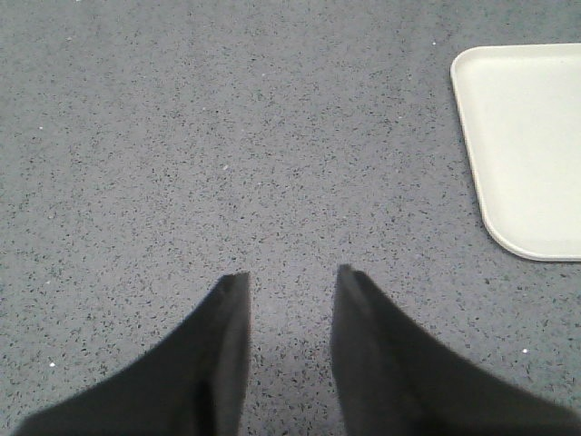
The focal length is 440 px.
Checking the spot at (15, 271) against the spot at (72, 92), the one with less depth is the spot at (15, 271).
